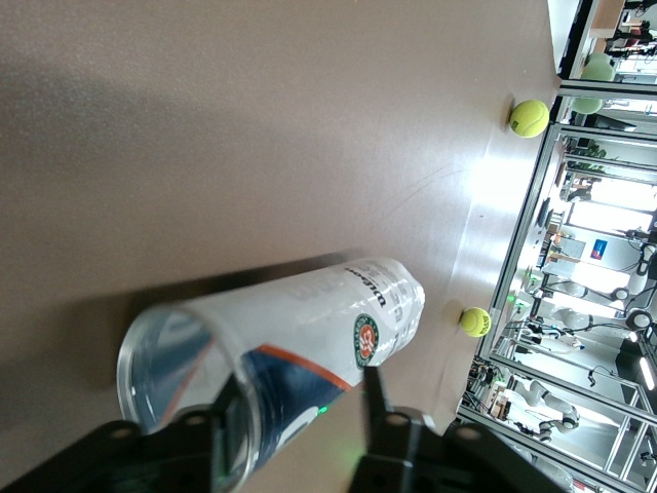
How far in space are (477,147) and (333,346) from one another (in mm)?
525

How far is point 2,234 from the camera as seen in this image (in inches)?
4.79

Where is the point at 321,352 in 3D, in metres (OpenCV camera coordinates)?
(-0.005, 0.046, 0.181)

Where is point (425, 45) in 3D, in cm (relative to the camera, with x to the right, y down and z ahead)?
(8.3, -18.1, 34.8)

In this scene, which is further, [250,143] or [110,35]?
[250,143]

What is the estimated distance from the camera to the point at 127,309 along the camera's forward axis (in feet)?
0.550

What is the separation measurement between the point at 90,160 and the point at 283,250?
5.13 inches

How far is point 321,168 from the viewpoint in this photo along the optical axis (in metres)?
0.263

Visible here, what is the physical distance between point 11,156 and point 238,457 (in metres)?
0.119

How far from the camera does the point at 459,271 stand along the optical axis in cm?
77.6

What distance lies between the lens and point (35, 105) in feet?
0.392

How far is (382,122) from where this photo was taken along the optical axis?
1.046 feet

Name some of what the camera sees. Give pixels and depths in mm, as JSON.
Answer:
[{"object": "tennis can", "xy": [307, 329], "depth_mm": 182}]

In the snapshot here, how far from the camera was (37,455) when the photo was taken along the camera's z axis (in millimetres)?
152

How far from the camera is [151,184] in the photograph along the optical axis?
16.0cm

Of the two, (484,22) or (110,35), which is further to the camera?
(484,22)

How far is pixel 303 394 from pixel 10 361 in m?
0.105

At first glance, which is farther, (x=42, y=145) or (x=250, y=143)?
(x=250, y=143)
